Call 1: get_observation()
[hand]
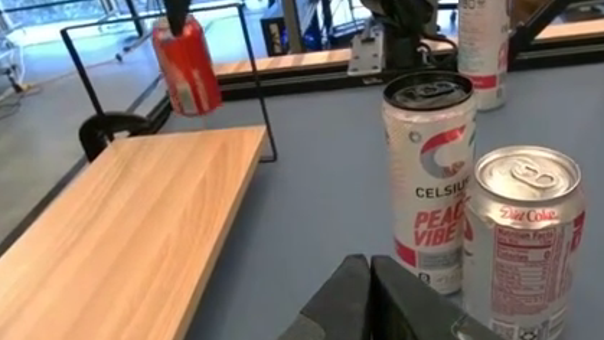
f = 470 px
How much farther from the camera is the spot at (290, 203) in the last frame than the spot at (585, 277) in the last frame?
16cm
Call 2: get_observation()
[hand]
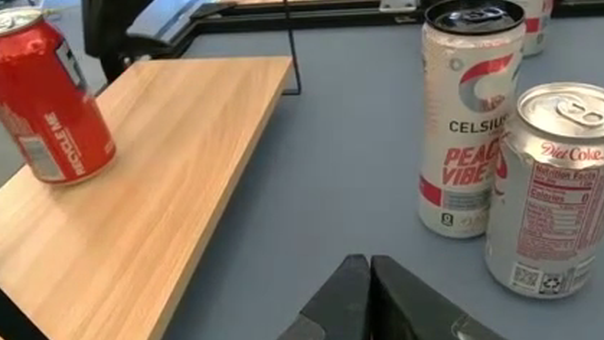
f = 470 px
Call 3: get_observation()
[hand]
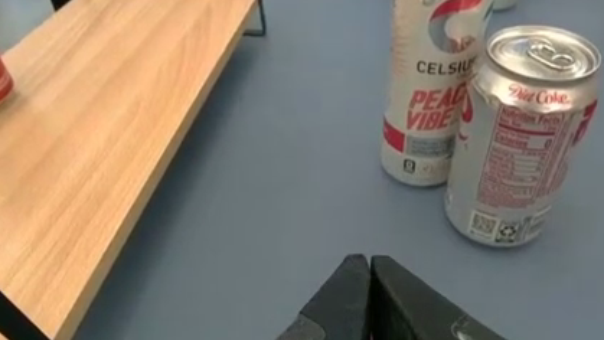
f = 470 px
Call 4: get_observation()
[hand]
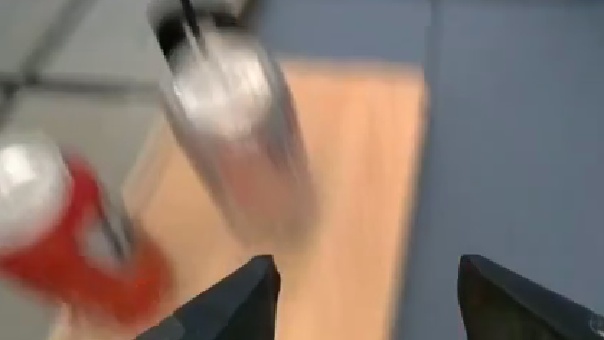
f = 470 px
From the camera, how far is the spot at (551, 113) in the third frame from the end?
23cm
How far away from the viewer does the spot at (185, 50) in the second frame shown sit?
70cm
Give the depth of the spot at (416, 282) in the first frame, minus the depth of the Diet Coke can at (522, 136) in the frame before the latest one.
-14cm
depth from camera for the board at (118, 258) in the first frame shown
37cm
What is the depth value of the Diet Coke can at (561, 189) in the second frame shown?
23cm
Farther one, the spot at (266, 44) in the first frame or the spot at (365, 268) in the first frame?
the spot at (266, 44) in the first frame
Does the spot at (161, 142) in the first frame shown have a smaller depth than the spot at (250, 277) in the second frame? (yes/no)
no
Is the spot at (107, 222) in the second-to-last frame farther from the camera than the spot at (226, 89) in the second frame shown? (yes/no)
no
